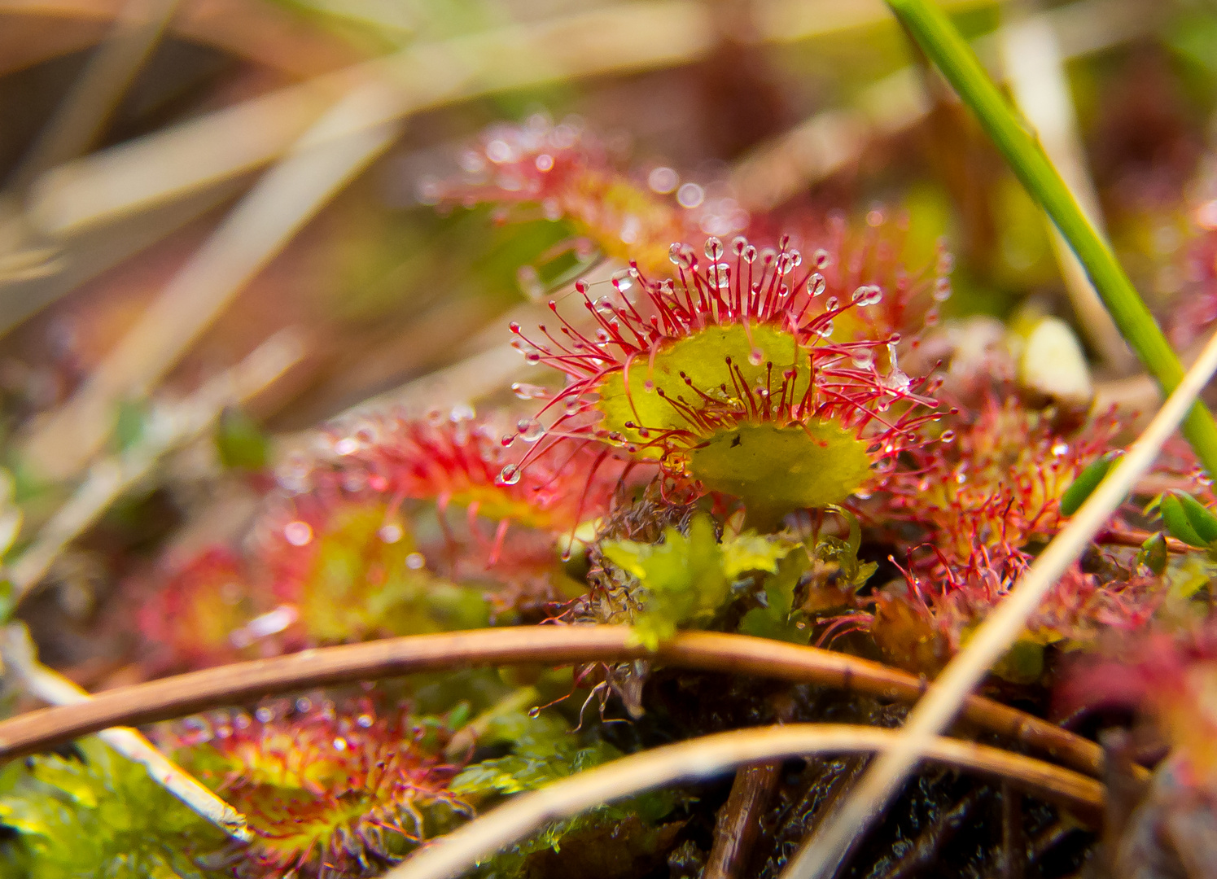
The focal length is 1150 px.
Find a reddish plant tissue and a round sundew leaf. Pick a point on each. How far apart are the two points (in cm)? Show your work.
Reddish plant tissue: at (325, 783), depth ≈ 4.5 cm
Round sundew leaf: at (701, 375), depth ≈ 4.1 cm
Offset in the image plane ≈ 2.1 cm
Depth offset = 4.5 − 4.1 = 0.4 cm
Total distance = √(offset in the image plane² + depth offset²) = √(2.1² + 0.4²) = 2.1 cm
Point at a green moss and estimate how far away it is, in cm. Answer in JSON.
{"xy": [690, 574], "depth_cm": 3.8}
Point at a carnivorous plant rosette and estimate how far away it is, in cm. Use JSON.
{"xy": [730, 378], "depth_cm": 4.1}
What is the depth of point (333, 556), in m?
0.054
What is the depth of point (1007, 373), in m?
0.049
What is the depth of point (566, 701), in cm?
4.6
